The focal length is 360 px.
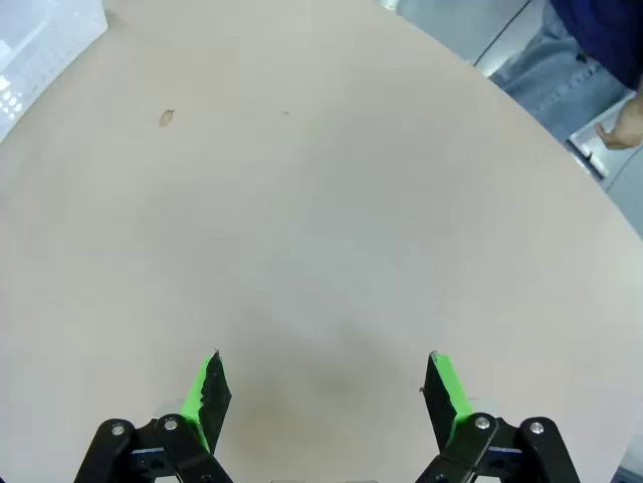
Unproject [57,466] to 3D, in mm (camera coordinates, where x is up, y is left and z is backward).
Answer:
(-169, 211, -198)

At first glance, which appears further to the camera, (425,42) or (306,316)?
(425,42)

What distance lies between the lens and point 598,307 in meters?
0.291

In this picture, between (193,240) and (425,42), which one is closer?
(193,240)

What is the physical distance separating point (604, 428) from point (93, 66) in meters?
0.626

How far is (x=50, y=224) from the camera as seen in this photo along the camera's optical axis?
0.233 m

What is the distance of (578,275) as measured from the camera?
29.3 cm

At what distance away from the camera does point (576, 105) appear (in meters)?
0.493

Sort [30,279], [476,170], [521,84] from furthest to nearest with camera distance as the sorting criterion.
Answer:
[521,84], [476,170], [30,279]

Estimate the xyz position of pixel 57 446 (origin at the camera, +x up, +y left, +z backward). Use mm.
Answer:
(-150, 207, -202)

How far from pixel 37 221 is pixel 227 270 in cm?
17.0

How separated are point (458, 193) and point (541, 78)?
0.448 meters

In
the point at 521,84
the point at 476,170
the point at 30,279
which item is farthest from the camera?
the point at 521,84

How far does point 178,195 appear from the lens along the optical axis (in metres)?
0.252

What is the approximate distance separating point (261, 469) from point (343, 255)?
0.167m

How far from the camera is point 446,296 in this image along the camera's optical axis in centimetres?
26.8

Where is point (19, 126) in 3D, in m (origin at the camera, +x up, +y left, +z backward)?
(0.119, 0.284, -0.241)

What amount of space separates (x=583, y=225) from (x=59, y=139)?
0.499 metres

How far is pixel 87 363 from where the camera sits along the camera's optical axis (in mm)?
220

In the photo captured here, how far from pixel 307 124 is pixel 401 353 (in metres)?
0.189

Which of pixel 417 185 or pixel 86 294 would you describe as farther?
pixel 417 185

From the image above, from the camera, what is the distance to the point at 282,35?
0.291 meters

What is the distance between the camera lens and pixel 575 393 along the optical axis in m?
0.271
